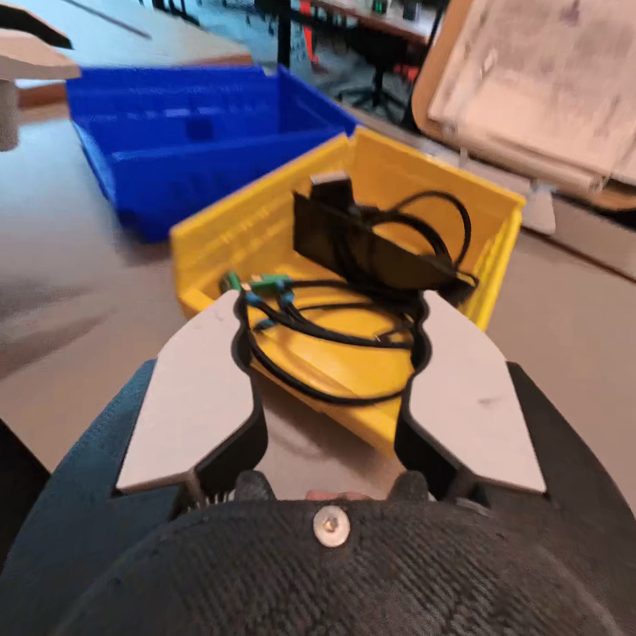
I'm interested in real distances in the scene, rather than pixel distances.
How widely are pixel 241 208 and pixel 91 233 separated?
0.673 ft

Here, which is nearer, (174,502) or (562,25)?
(174,502)

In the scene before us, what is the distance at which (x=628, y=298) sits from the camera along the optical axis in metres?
0.41

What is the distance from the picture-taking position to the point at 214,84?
43.5 centimetres

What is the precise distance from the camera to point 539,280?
40.8 centimetres

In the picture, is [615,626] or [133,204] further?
[133,204]

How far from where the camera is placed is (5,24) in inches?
7.06

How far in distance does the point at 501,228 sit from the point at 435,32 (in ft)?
4.33

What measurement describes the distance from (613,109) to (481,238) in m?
0.22

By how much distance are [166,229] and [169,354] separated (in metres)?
0.30

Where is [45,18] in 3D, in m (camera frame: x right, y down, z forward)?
(-0.580, -0.639, 0.668)

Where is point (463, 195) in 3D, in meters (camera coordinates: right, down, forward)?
(0.168, -0.142, 0.346)

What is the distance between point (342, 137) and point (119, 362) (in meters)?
0.32

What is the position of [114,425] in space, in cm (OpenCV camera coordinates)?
(-4.6, 2.4, 7.2)

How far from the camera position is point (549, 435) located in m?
0.07

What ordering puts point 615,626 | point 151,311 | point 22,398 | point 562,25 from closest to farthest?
point 615,626, point 22,398, point 151,311, point 562,25

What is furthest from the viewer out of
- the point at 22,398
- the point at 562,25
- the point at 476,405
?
the point at 562,25

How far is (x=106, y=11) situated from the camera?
76.5 cm

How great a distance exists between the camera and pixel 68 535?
0.06 metres

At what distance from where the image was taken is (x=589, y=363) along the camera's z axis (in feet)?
1.09

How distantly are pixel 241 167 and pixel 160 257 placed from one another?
5.13 inches

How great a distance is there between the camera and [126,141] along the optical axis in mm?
423

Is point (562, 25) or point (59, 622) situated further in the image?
point (562, 25)
